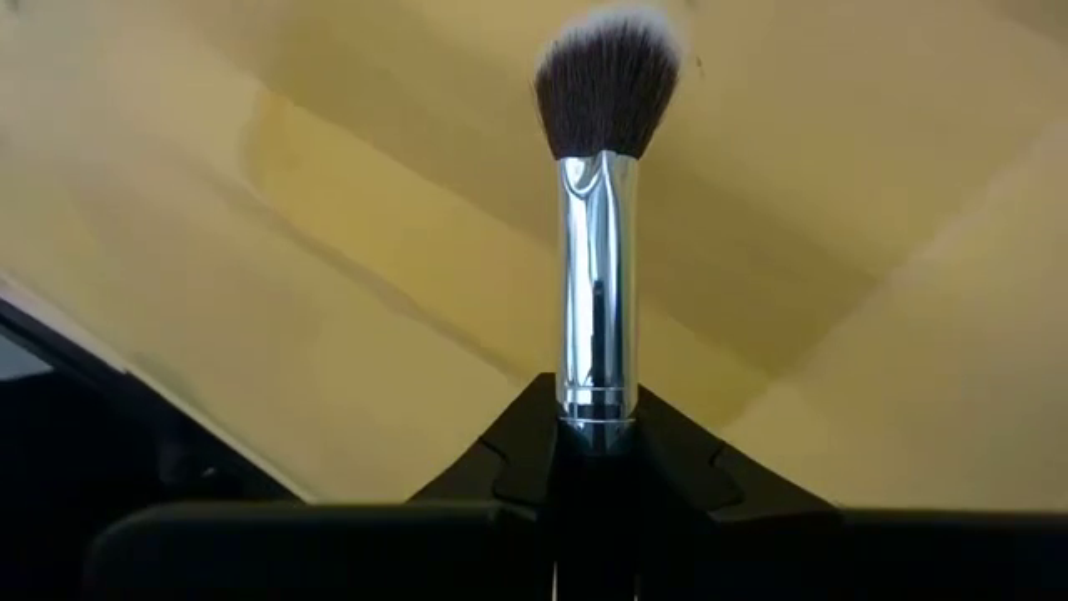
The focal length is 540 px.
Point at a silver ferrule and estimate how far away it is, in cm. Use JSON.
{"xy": [598, 177], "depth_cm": 8.2}
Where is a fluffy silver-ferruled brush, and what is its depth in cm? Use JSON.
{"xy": [606, 77], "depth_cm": 8.1}
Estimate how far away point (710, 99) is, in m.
0.125
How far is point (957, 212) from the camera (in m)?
0.119
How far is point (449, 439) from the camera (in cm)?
18.8
